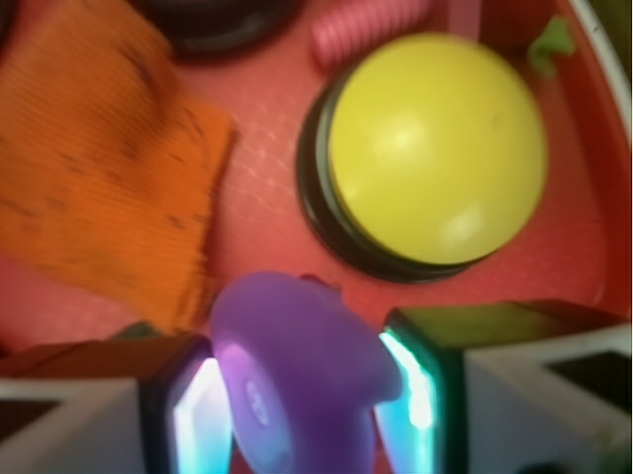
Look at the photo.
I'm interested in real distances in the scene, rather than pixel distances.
> Please determine how far apart pixel (497, 168) and pixel (473, 193) are.
Roughly 0.01 meters.
> What depth does the camera see pixel (28, 58) at?
Its depth is about 0.09 meters.
> Estimate the distance from the camera to pixel (300, 87).
Looks like 0.13 meters.
> how much farther is pixel (286, 45) compared to pixel (497, 168)
Looks like 0.04 meters.
> I'd like the distance from the camera to pixel (473, 193).
0.09 meters from the camera.
> How far back from the lens is pixel (466, 271)?
I'd say 0.13 meters.
> what depth is pixel (113, 286) at
Approximately 0.11 meters.
